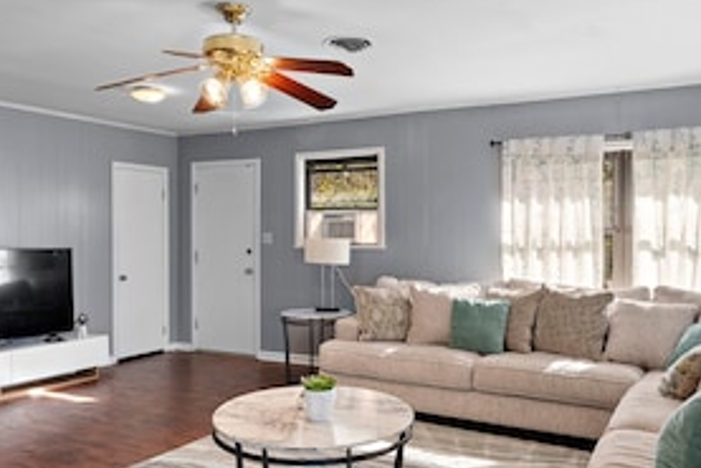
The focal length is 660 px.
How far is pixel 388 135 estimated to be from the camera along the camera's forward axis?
19.7 feet

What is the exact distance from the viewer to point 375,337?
498 cm

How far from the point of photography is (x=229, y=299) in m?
6.97

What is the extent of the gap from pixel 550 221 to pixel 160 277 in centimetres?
414

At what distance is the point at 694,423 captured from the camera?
6.54ft

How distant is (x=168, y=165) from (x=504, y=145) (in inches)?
146

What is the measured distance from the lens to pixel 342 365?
15.8 feet

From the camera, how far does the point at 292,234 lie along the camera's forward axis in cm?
655

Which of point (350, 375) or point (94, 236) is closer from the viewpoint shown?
point (350, 375)

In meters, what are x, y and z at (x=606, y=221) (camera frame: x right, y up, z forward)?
(2.00, 0.10, 5.03)

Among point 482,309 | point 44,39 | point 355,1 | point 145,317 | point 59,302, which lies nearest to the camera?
point 355,1

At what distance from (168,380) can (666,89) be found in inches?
185

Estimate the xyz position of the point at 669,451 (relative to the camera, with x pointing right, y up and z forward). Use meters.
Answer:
(1.01, -0.69, 2.02)

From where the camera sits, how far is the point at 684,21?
3.36 metres

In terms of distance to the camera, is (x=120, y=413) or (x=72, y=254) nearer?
(x=120, y=413)

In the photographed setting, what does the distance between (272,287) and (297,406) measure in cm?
352

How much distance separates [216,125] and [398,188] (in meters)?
2.01

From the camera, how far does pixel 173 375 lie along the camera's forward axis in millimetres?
5981

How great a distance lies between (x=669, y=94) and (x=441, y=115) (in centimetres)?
183

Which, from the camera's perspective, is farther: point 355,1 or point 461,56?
point 461,56

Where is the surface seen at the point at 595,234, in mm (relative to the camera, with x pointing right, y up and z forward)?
(1890, -3, 4951)

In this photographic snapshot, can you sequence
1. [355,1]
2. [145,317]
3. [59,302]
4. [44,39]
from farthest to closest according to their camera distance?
[145,317] → [59,302] → [44,39] → [355,1]

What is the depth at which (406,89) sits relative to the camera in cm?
504
